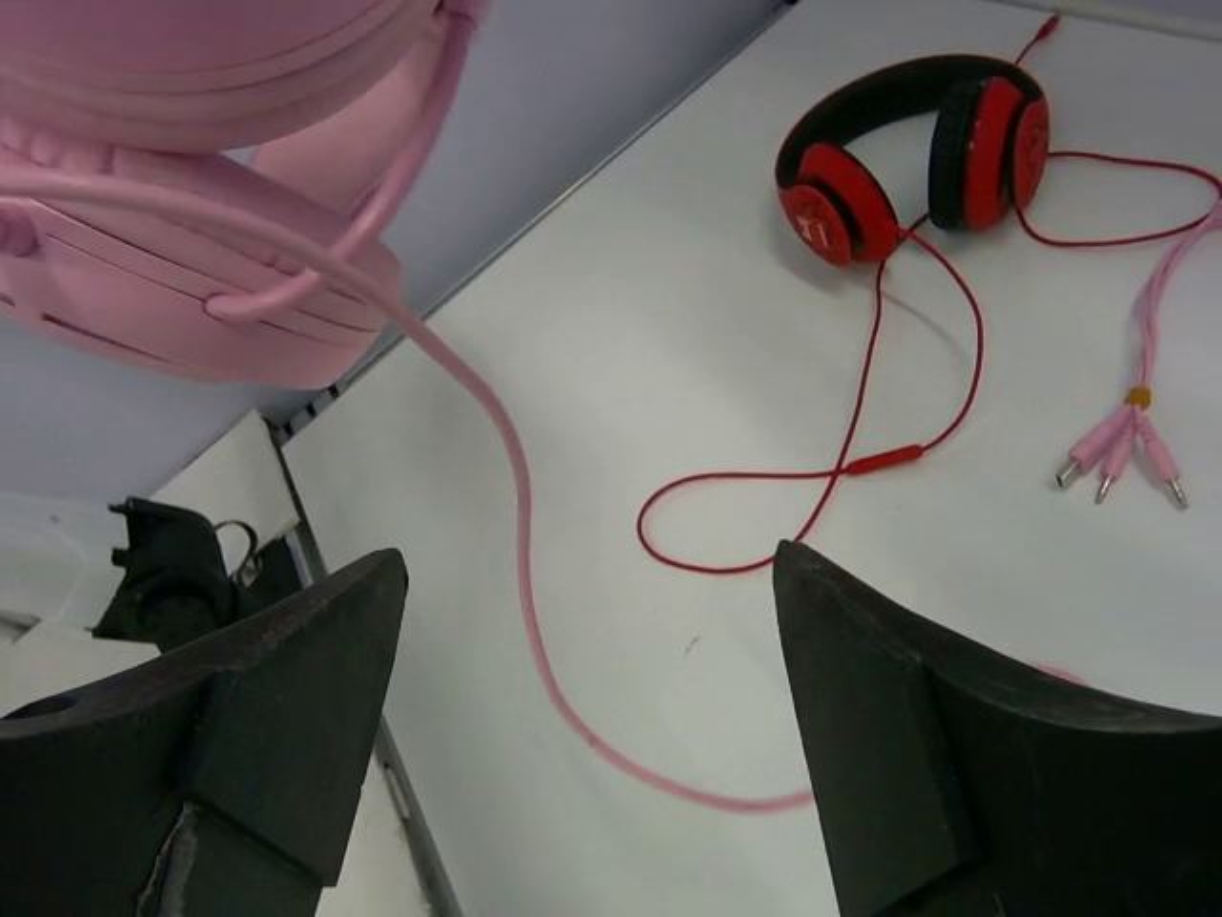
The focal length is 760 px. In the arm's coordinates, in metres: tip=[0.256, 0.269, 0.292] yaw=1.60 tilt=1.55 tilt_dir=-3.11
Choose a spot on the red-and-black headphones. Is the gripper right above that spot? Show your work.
Red-and-black headphones: pixel (990, 132)
Going straight down, the gripper lands at: (848, 837)
Offset right in the picture ≈ 0.163 m
Offset up in the picture ≈ 0.324 m
Picture right, in the arm's axes = (cos(yaw), sin(yaw)) = (cos(1.60), sin(1.60)) = (-0.029, 1.000)
Picture up, in the arm's axes = (-sin(yaw), cos(yaw)) = (-1.000, -0.029)
Move = offset right × picture right + offset up × picture up = 0.163 × (-0.029, 1.000) + 0.324 × (-1.000, -0.029) = (-0.329, 0.154) m
New position = tip + move = (0.256, 0.269) + (-0.329, 0.154) = (-0.073, 0.423) m
Length of the move = √((-0.329)² + 0.154²) = 0.363 m
Lined up (within 0.02 m)? 0.363 ≥ 0.02, so no
